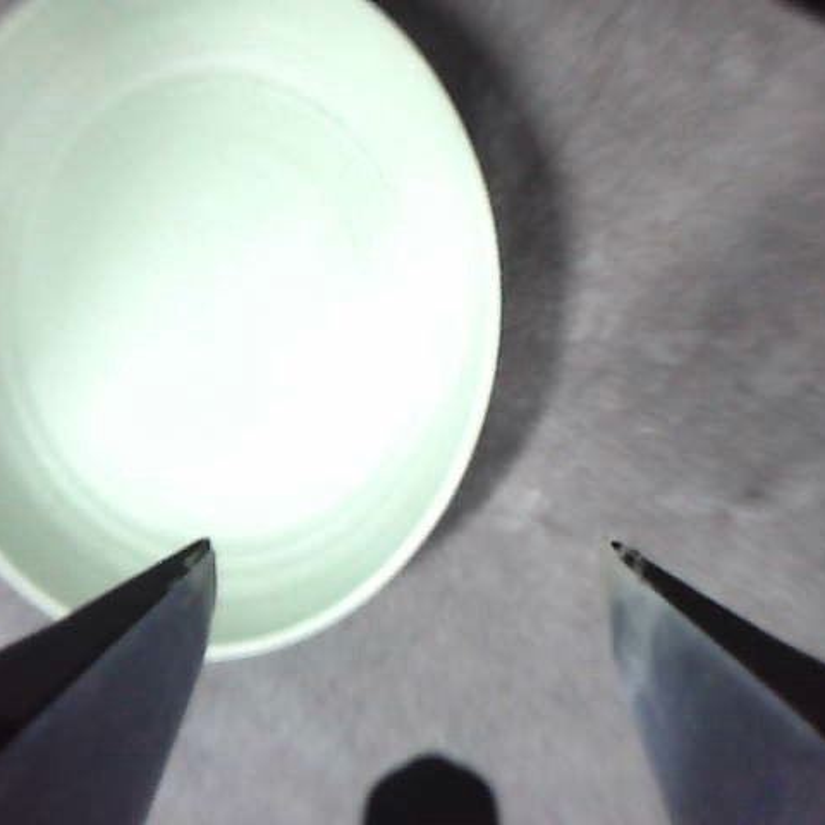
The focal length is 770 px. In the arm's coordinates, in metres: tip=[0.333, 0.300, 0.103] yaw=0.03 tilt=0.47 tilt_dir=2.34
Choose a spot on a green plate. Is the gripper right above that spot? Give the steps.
Green plate: at (201, 294)
Going straight down, the gripper lands at: (520, 495)
Offset right in the picture ≈ -0.101 m
Offset up in the picture ≈ 0.058 m
Picture right, in the arm's axes = (cos(yaw), sin(yaw)) = (cos(0.03), sin(0.03)) = (1.000, 0.030)
Picture up, in the arm's axes = (-sin(yaw), cos(yaw)) = (-0.030, 1.000)
Move = offset right * picture right + offset up * picture up = -0.101 * (1.000, 0.030) + 0.058 * (-0.030, 1.000) = (-0.103, 0.055) m
New position = tip + move = (0.333, 0.300) + (-0.103, 0.055) = (0.230, 0.355) m
Distance to move = sqrt((-0.103)^2 + 0.055^2) = 0.117 m
Lined up (within 0.02 m)? 0.117 >= 0.02, so no
